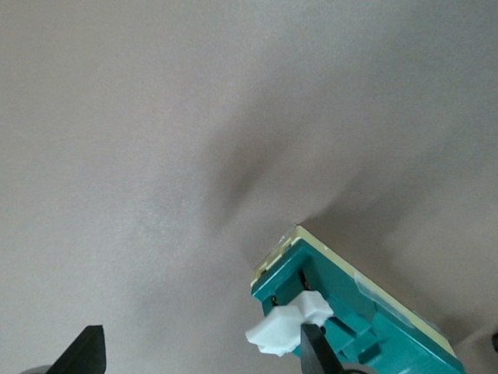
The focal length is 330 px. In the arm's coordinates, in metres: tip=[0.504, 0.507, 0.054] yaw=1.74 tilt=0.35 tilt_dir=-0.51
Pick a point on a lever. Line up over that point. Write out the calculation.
Lever: at (284, 326)
Where the gripper would land: (226, 269)
Offset right in the picture: about 0.039 m
Offset up in the picture: about 0.013 m (measured in the arm's xy plane; from this camera angle, the point appears below the landing spot)
Picture right, in the arm's axes = (cos(yaw), sin(yaw)) = (cos(1.74), sin(1.74)) = (-0.168, 0.986)
Picture up, in the arm's axes = (-sin(yaw), cos(yaw)) = (-0.986, -0.168)
Move = offset right * picture right + offset up * picture up = 0.039 * (-0.168, 0.986) + 0.013 * (-0.986, -0.168) = (-0.019, 0.036) m
Goal = tip + move = (0.504, 0.507) + (-0.019, 0.036) = (0.485, 0.543) m
Distance to move = sqrt((-0.019)^2 + 0.036^2) = 0.041 m
Already lined up (within 0.02 m)? 0.041 >= 0.02, so no
